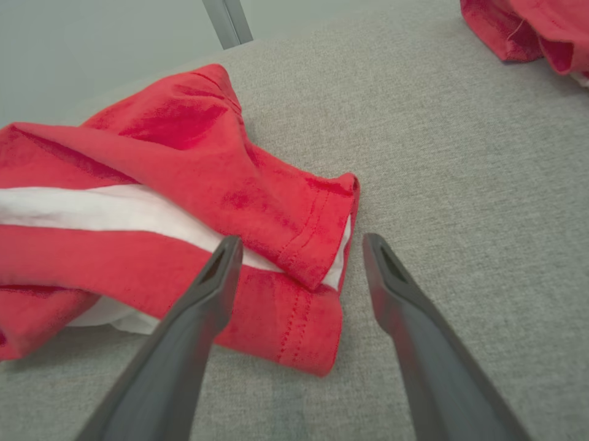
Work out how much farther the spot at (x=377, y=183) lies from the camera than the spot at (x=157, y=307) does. 1.8 inches.
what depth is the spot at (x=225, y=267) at 3.6 inches.
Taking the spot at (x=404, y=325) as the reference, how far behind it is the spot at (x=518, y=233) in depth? 2.0 inches.
